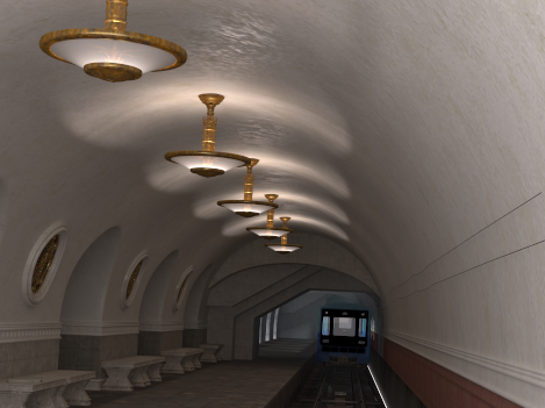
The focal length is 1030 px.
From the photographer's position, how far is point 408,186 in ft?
35.7

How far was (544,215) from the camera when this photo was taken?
17.7 ft

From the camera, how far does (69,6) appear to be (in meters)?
8.55

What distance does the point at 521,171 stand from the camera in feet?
18.5

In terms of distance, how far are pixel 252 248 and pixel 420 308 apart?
15.9 meters

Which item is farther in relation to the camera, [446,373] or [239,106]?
[239,106]

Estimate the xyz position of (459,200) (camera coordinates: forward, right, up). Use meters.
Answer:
(8.24, 1.51, 0.03)

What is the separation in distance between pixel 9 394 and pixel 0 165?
10.2ft

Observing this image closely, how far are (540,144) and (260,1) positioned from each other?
3.54m

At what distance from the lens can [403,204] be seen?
12.2 metres

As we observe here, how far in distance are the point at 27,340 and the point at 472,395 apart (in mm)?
7273

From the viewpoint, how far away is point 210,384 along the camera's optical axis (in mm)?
21325

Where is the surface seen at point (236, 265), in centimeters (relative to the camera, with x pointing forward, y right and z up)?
(3125, -108, -187)

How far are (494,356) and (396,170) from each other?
3333 millimetres

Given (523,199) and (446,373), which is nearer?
(523,199)

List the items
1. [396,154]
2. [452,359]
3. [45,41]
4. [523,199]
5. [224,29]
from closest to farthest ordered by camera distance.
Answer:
[523,199]
[45,41]
[224,29]
[396,154]
[452,359]

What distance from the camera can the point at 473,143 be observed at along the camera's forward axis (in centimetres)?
662

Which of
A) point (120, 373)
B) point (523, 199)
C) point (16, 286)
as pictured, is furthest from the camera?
point (120, 373)

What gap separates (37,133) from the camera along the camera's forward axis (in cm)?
1138

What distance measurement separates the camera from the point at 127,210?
17147 millimetres

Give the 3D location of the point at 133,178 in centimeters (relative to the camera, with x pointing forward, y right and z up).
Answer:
(1569, -209, 38)

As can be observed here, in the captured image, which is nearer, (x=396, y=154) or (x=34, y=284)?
(x=396, y=154)

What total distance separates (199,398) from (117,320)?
3.05 meters
